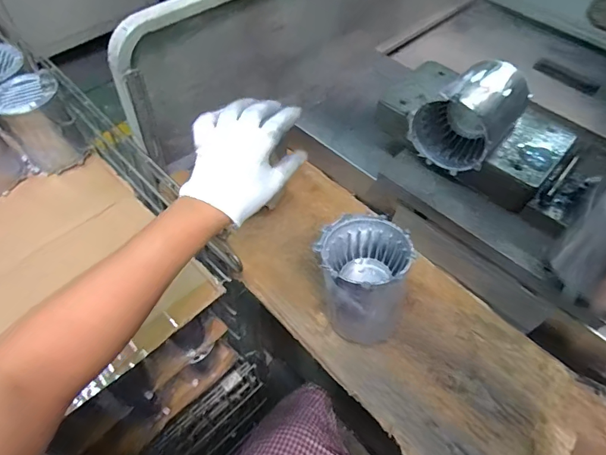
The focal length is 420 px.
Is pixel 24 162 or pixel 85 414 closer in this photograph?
pixel 85 414

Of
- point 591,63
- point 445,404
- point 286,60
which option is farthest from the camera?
point 591,63

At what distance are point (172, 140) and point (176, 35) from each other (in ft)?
0.526

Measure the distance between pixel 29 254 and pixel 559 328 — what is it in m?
0.689

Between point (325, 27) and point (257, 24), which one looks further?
point (325, 27)

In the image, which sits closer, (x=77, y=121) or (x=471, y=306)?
(x=471, y=306)

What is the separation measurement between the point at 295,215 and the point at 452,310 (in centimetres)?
23.9

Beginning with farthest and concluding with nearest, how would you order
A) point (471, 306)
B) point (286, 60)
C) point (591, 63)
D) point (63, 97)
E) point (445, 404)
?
point (591, 63), point (286, 60), point (63, 97), point (471, 306), point (445, 404)

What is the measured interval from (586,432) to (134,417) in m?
0.609

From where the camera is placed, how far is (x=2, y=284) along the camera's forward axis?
1.798 feet

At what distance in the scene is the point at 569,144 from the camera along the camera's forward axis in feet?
1.646

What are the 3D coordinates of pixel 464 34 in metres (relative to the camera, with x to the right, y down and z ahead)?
(0.384, -0.462, 0.990)

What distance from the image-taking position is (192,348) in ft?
2.041

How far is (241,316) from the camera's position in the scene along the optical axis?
1276 millimetres

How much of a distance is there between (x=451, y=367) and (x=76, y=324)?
15.03 inches

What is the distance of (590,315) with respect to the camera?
402mm

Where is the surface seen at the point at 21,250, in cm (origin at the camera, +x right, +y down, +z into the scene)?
(-37.2, 3.0, 56.1)

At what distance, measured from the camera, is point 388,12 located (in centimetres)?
84.3

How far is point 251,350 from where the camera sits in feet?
4.171

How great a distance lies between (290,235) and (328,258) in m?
0.131

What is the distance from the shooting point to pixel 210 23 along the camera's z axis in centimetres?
53.5

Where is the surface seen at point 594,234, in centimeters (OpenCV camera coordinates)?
(26.4, 0.5, 38.4)

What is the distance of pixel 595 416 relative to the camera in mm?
462
